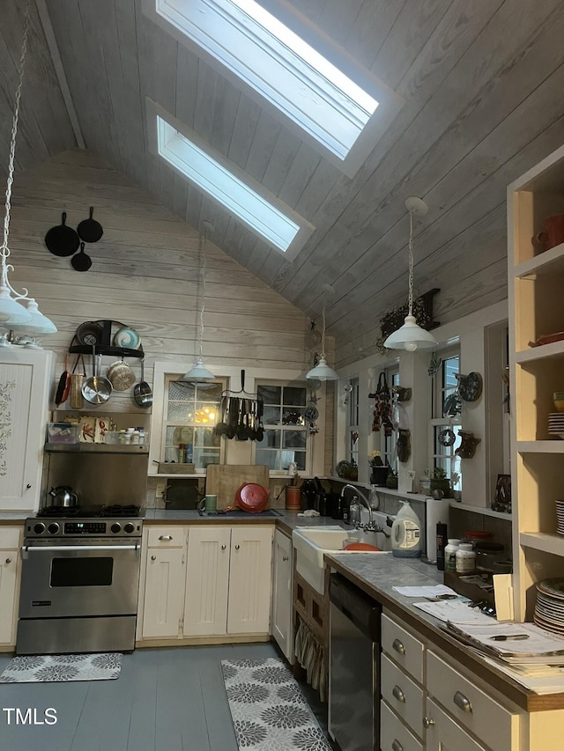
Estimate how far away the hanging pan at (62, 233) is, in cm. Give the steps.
Edges: (65, 212), (59, 257)
Physical span ≈ 37.9 cm
Apparent span = √((65 - 59)² + (257 - 212)²) = 45 px
Focal length ≈ 560 px
Depth = focal length × physical span / apparent span = 560 × 37.9 / 45 = 471.6 cm
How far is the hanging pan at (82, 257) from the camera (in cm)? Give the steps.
Edges: (82, 242), (82, 272)
Physical span ≈ 25.2 cm
Apparent span = 272 - 242 = 30 px
Depth = focal length × physical span / apparent span = 560 × 25.2 / 30 = 470.4 cm
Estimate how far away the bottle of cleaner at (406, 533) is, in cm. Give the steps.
Edges: (406, 501), (406, 557)
Physical span ≈ 29.3 cm
Apparent span = 557 - 501 = 56 px
Depth = focal length × physical span / apparent span = 560 × 29.3 / 56 = 293.0 cm
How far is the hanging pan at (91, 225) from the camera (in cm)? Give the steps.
Edges: (89, 208), (102, 236)
Physical span ≈ 25.8 cm
Apparent span = √((102 - 89)² + (236 - 208)²) = 31 px
Depth = focal length × physical span / apparent span = 560 × 25.8 / 31 = 466.1 cm
